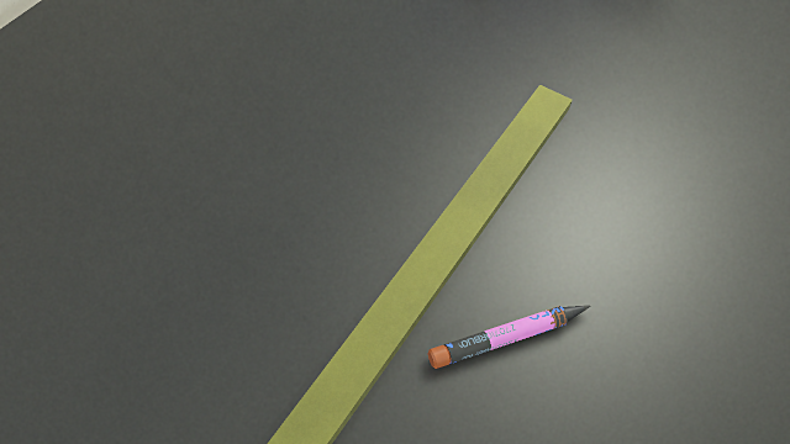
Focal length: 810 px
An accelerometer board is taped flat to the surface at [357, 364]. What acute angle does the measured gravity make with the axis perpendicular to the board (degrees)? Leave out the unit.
0

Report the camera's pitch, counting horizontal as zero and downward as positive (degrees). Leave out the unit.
54

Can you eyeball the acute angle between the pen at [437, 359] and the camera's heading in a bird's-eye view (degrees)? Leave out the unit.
65

